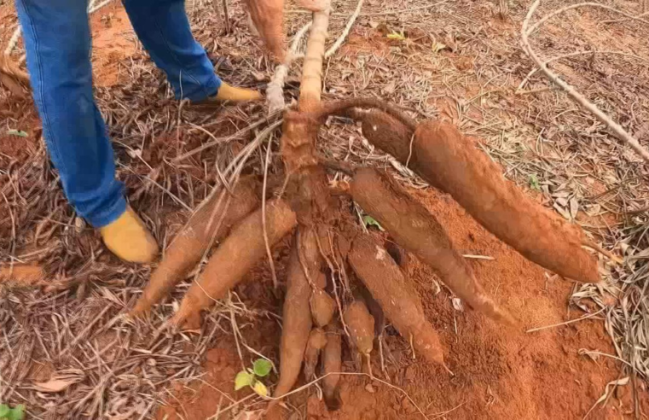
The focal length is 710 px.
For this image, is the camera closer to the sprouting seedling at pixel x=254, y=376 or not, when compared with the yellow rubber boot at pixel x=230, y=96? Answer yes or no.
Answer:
Yes.
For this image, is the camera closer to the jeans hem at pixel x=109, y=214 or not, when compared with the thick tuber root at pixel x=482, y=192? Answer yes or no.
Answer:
No.
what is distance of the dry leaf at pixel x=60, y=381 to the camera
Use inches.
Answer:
Along the camera's viewing axis, the dry leaf at pixel x=60, y=381 is 67.8 inches out.
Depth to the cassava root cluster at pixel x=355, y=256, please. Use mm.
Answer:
The estimated depth of the cassava root cluster at pixel x=355, y=256 from the camera is 1727 millimetres.
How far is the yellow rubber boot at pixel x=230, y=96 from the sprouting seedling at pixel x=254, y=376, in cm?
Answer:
The actual distance between the yellow rubber boot at pixel x=230, y=96 and the sprouting seedling at pixel x=254, y=376 is close to 93.1 centimetres.
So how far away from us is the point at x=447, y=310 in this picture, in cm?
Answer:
Seen from the camera, the point at x=447, y=310 lies at a depth of 193.2 centimetres.
